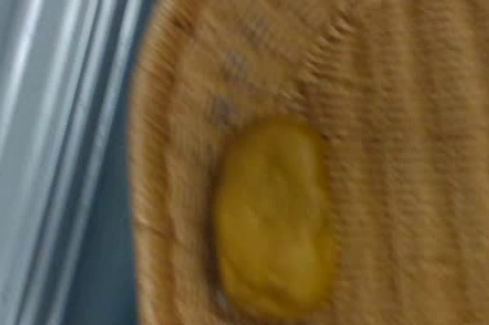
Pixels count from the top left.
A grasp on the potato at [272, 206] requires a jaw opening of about 5.2 centimetres.
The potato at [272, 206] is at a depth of 34.2 centimetres.
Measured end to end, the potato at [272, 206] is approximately 9.0 centimetres.
